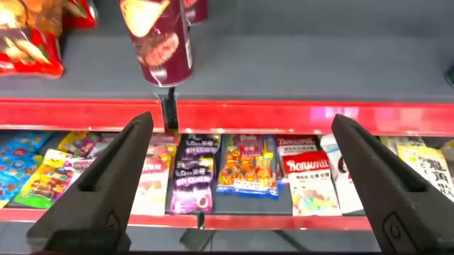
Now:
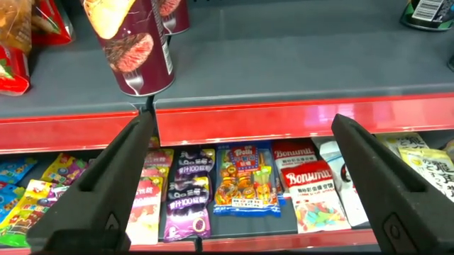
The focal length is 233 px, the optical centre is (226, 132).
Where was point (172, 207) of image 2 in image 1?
[178, 184]
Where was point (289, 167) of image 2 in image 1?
[290, 155]
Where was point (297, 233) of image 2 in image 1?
[292, 215]
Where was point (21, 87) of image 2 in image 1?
[57, 71]
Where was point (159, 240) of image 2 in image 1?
[166, 212]
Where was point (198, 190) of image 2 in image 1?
[203, 170]
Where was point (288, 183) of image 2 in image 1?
[287, 169]
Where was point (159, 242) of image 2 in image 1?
[166, 214]
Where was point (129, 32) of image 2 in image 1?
[159, 32]
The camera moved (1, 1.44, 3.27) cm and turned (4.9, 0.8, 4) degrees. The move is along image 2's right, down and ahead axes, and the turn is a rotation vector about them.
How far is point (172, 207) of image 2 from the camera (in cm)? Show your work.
Match in image 1: (178, 184)
Lens distortion: small
With the camera's turn undone = (178, 184) rotated by (-4.9, -0.8, -4) degrees = (178, 209)
Parallax in x = 178 − 172 = 6 px, too small to triangulate
Depth by eye ≈ 59.0 cm
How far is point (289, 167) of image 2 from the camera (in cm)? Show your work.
Match in image 1: (290, 155)
Lens distortion: small
With the camera's turn undone = (290, 155) rotated by (-4.9, -0.8, -4) degrees = (289, 171)
Parallax in y = 171 − 167 = 4 px, too small to triangulate
Depth by eye ≈ 63.2 cm
